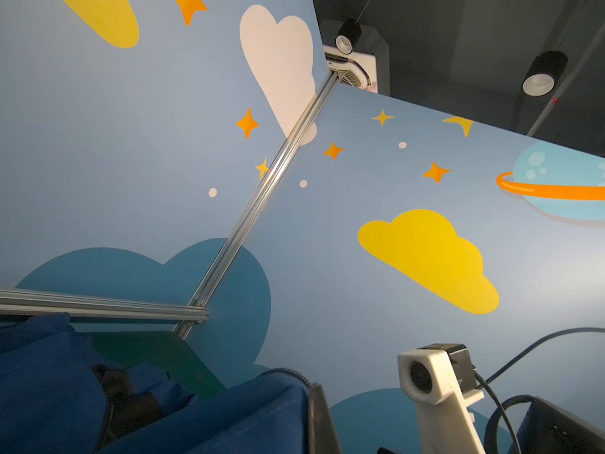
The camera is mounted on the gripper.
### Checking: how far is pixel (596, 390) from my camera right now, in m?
approx. 0.426 m

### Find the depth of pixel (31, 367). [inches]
approx. 11.3 in

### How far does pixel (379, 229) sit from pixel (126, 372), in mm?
approx. 572 mm

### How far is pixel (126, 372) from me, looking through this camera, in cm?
approx. 41.8 cm

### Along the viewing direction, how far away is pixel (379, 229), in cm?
approx. 62.2 cm

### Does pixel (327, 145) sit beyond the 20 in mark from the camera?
yes

